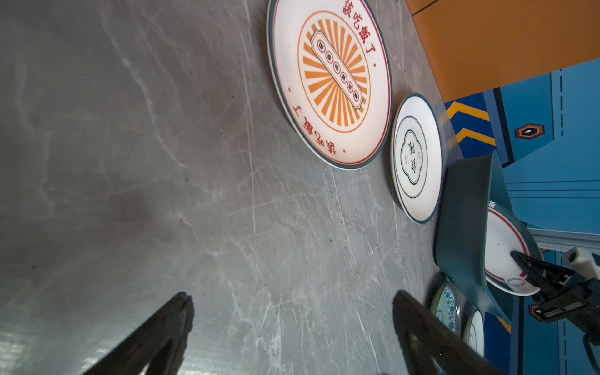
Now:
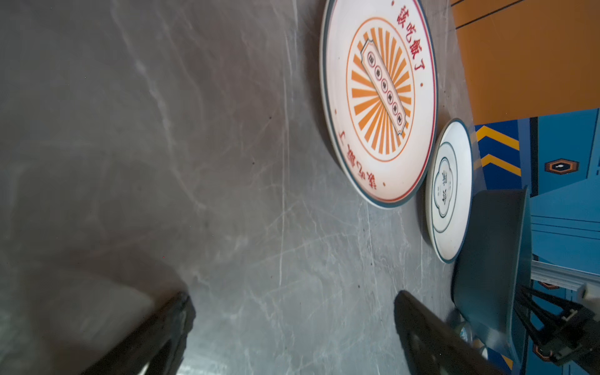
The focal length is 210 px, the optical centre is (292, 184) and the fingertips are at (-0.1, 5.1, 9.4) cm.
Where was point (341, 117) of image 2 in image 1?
[296, 94]
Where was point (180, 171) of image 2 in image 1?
[162, 138]
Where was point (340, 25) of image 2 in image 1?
[287, 19]
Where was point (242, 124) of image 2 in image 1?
[210, 102]
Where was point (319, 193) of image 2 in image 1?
[283, 158]
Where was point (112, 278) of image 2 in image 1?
[118, 215]
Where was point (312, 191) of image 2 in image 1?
[277, 157]
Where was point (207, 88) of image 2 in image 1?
[178, 76]
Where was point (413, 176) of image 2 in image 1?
[373, 143]
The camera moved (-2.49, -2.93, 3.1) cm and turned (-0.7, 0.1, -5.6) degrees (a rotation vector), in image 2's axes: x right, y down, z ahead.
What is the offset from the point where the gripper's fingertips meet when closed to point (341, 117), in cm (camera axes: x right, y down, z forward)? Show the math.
In image 1: (296, 94)
Lens distortion: small
Without the rotation = (296, 94) rotated by (0.7, -0.1, 5.6) degrees = (305, 92)
Disparity in x = 305 - 341 = -36 px
Pixels from centre = 305 - 292 = 13 px
Depth = (focal length · move right - pixels from centre · move ahead) / disparity = (210 · (-2.49) - 13 · 3.1) / (-36) = (-522.9 - 40.3) / (-36) = -563.2 / (-36) = 15.6 cm
Right of the camera ≈ 3.7 cm
Down from the camera ≈ -4.6 cm
From the fingertips = (right, down, depth) - fingertips = (3.7, -4.6, 15.6) - (-0.1, 5.1, 9.4) = (3.8, -9.7, 6.2) cm
Would the fingertips close on that exact spot? no
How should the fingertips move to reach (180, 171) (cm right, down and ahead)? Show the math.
In image 1: (162, 138)
Lens distortion: small
Without the rotation = (162, 138) rotated by (0.7, -0.1, 5.6) degrees = (166, 123)
Disparity in y = 123 - 171 = -48 px
Pixels from centre = 123 - 184 = -61 px
Depth = (focal length · move down - pixels from centre · move ahead) / disparity = (210 · (-2.93) - (-61) · 3.1) / (-48) = (-615.3 - (-189.1)) / (-48) = -426.2 / (-48) = 8.9 cm
Right of the camera = (x - centre x) · depth / focal length = (180 - 292) · 8.9 / 210 = -4.7 cm
Down from the camera = (y - centre y) · depth / focal length = (171 - 184) · 8.9 / 210 = -0.6 cm
From the fingertips = (right, down, depth) - fingertips = (-4.7, -0.6, 8.9) - (-0.1, 5.1, 9.4) = (-4.6, -5.7, -0.5) cm
Would the fingertips close on that exact spot? no
